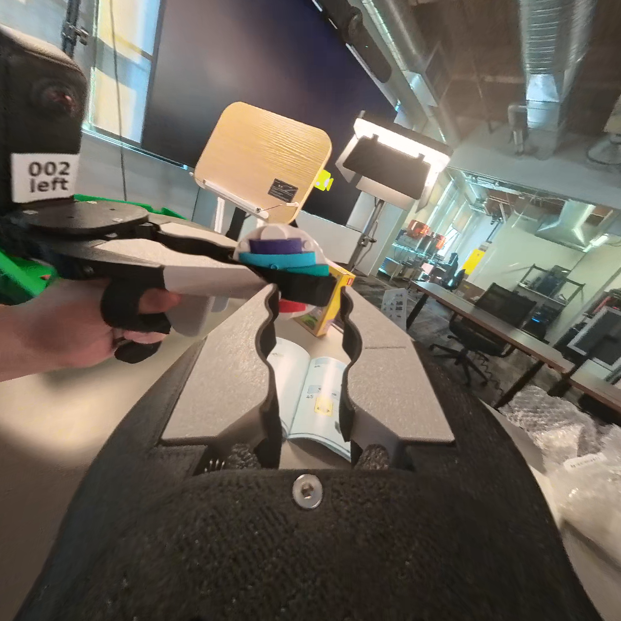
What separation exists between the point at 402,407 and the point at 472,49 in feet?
14.846

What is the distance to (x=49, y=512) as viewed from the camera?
172 millimetres

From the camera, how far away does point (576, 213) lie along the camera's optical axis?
4.646 metres

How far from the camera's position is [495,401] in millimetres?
2542

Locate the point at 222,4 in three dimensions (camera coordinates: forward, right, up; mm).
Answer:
(1125, -382, 1323)

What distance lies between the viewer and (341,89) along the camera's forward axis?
167.3 cm

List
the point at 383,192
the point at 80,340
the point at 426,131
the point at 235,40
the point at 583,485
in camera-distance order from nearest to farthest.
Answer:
1. the point at 80,340
2. the point at 583,485
3. the point at 383,192
4. the point at 235,40
5. the point at 426,131

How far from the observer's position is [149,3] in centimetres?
192.6

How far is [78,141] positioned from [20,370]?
0.510 feet

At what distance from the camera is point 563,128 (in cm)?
329.4

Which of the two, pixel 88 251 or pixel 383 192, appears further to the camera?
pixel 383 192

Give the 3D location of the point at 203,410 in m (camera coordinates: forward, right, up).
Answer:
(0.070, -0.029, -0.027)

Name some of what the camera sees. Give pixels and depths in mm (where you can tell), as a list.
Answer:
- wooden book stand [262, 161]: 633 mm
- yellow lego box [332, 302]
- grey table [67, 420]: 223 mm
- open instruction booklet [312, 396]: 353 mm

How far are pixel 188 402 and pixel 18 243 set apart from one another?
152mm

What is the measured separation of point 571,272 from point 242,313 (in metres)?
6.815

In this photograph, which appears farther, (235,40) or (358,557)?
(235,40)

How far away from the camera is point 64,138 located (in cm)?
15.4

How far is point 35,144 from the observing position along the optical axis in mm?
142
